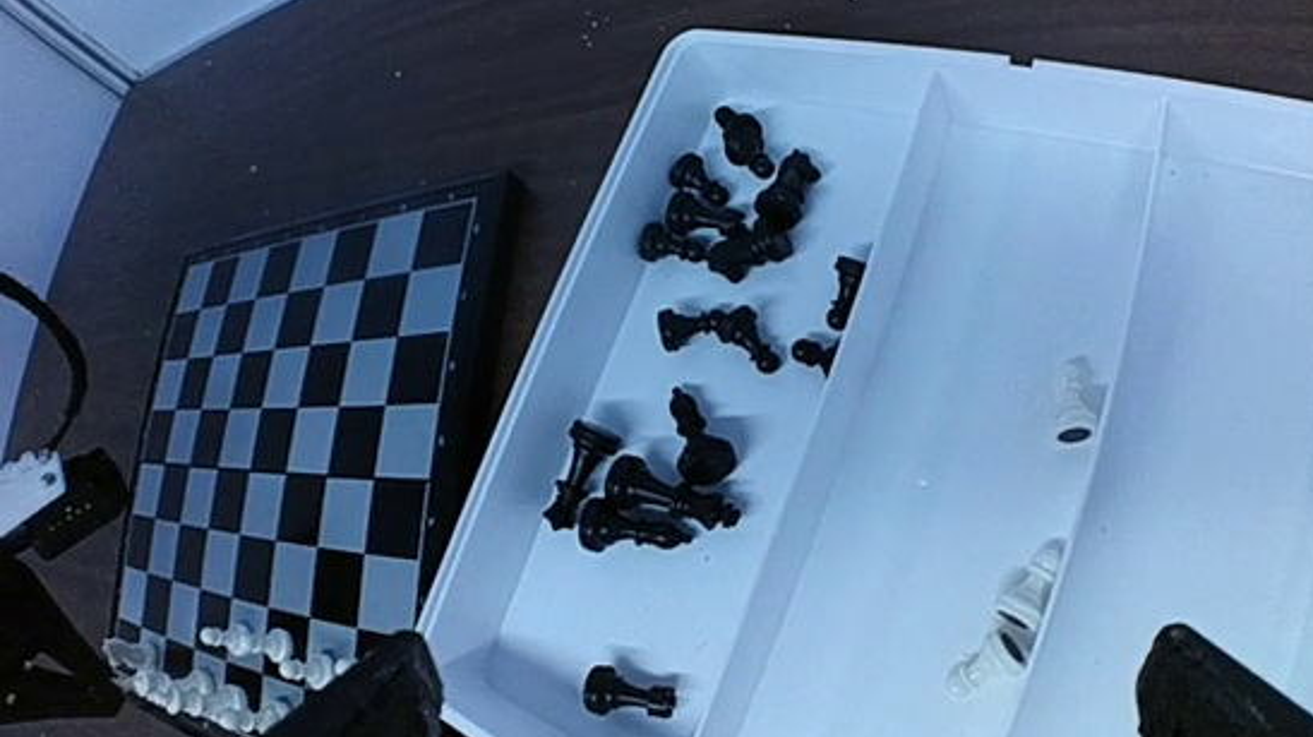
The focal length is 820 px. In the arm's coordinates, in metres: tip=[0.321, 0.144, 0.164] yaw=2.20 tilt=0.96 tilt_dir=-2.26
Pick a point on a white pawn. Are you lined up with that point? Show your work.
White pawn: at (999, 658)
Going straight down, the gripper lands at: (965, 667)
Offset right in the picture ≈ 0.011 m
Offset up in the picture ≈ 0.001 m
Picture right, in the arm's axes = (cos(yaw), sin(yaw)) = (cos(2.20), sin(2.20)) = (-0.589, 0.808)
Picture up, in the arm's axes = (-sin(yaw), cos(yaw)) = (-0.808, -0.589)
Move = offset right · picture right + offset up · picture up = 0.011 · (-0.589, 0.808) + 0.001 · (-0.808, -0.589) = (-0.007, 0.008) m
Goal = tip + move = (0.321, 0.144) + (-0.007, 0.008) = (0.314, 0.152) m
Distance to move = √((-0.007)² + 0.008²) = 0.011 m
Lined up (within 0.02 m)? 0.011 < 0.02, so yes
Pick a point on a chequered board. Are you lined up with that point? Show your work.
Chequered board: at (301, 476)
Going straight down, the gripper lands at: (965, 667)
Offset right in the picture ≈ -0.283 m
Offset up in the picture ≈ 0.070 m
Picture right, in the arm's axes = (cos(yaw), sin(yaw)) = (cos(2.20), sin(2.20)) = (-0.589, 0.808)
Picture up, in the arm's axes = (-sin(yaw), cos(yaw)) = (-0.808, -0.589)
Move = offset right · picture right + offset up · picture up = -0.283 · (-0.589, 0.808) + 0.070 · (-0.808, -0.589) = (0.110, -0.270) m
Goal = tip + move = (0.321, 0.144) + (0.110, -0.270) = (0.431, -0.126) m
Distance to move = √(0.110² + (-0.270)²) = 0.292 m
Lined up (within 0.02 m)? 0.292 ≥ 0.02, so no
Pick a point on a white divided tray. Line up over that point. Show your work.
White divided tray: at (1196, 238)
Going straight down, the gripper lands at: (965, 667)
Offset right in the picture ≈ 0.091 m
Offset up in the picture ≈ 0.125 m
Picture right, in the arm's axes = (cos(yaw), sin(yaw)) = (cos(2.20), sin(2.20)) = (-0.589, 0.808)
Picture up, in the arm's axes = (-sin(yaw), cos(yaw)) = (-0.808, -0.589)
Move = offset right · picture right + offset up · picture up = 0.091 · (-0.589, 0.808) + 0.125 · (-0.808, -0.589) = (-0.155, 0.000) m
Goal = tip + move = (0.321, 0.144) + (-0.155, 0.000) = (0.166, 0.144) m
Distance to move = √((-0.155)² + 0.000²) = 0.155 m
Lined up to begin with (within 0.02 m)? 0.155 ≥ 0.02, so no
